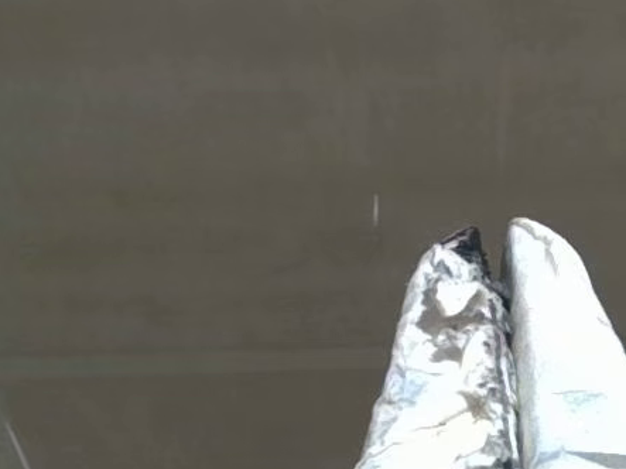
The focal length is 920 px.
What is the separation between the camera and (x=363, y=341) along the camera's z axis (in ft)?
1.348

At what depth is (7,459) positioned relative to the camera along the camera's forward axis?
49.8 centimetres

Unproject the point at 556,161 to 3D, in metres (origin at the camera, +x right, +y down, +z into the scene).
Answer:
(0.092, -0.027, 0.342)

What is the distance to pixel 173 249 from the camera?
1.275 ft

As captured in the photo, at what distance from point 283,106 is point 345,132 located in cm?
2.4

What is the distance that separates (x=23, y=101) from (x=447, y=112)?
0.496 feet

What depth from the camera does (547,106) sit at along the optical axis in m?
0.328

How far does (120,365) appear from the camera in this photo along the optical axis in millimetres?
442

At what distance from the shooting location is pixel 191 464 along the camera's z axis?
0.493 m

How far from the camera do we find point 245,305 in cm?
40.6

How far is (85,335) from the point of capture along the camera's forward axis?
0.430 meters

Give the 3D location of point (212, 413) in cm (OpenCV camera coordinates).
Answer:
(-4.8, 8.9, 46.3)

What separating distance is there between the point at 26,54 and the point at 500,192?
176 millimetres

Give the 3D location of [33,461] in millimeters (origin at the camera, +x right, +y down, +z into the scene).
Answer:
(-148, 122, 505)

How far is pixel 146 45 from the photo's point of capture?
0.327 metres

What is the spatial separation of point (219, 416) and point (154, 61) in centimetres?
20.2

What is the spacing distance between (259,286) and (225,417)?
0.099m

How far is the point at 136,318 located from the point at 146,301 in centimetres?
1.3
